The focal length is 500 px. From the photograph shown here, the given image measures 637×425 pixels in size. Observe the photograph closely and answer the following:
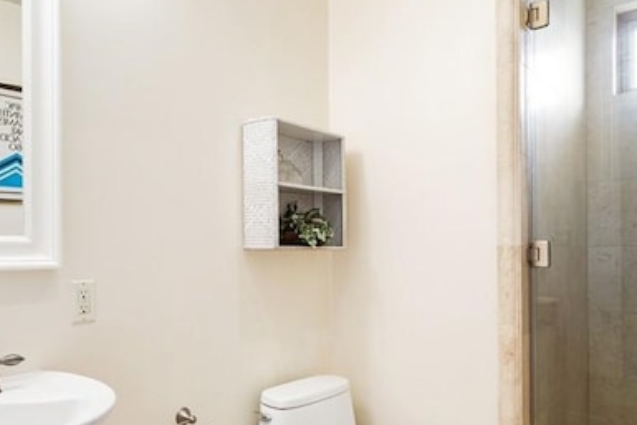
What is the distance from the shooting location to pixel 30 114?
1191mm

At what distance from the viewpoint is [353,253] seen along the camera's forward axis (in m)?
2.14

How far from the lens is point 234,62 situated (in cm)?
182

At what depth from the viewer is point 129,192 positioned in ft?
4.64

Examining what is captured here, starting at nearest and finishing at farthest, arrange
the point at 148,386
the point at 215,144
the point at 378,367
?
1. the point at 148,386
2. the point at 215,144
3. the point at 378,367

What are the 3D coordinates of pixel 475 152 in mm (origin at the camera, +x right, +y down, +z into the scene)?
(545, -203, 1881)

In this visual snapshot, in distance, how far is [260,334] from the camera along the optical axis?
1.82 metres

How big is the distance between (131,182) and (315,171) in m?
0.88

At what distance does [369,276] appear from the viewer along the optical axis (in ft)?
6.84

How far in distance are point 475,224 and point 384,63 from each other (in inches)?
29.6

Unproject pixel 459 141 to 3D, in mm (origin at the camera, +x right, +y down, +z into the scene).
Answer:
(498, -250, 1922)

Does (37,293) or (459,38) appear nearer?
(37,293)

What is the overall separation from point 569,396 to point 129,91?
1.93m

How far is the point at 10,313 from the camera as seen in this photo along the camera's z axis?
1.12 meters

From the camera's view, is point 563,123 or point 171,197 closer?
point 171,197

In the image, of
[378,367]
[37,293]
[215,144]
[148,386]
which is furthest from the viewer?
[378,367]

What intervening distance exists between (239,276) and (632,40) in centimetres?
166

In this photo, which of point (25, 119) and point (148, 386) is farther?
point (148, 386)

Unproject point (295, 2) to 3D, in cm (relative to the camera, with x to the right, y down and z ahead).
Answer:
(-11, -85, 214)

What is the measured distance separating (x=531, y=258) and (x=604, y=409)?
2.48ft

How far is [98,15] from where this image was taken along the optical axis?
1.38 meters

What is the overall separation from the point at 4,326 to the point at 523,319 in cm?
159

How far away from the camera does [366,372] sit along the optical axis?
2.06m
